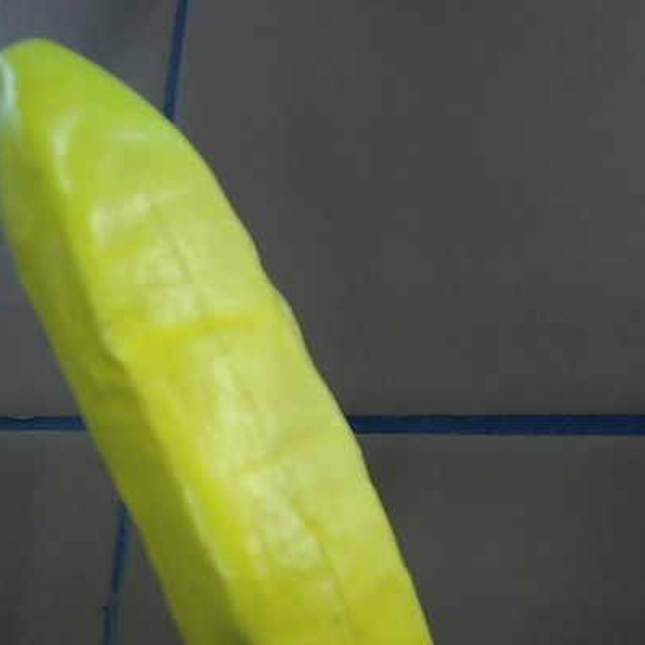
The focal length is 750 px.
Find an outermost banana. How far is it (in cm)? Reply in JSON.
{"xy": [224, 439], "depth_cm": 12.9}
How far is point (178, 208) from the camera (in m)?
0.138
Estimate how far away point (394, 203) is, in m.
0.425
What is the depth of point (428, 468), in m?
0.381
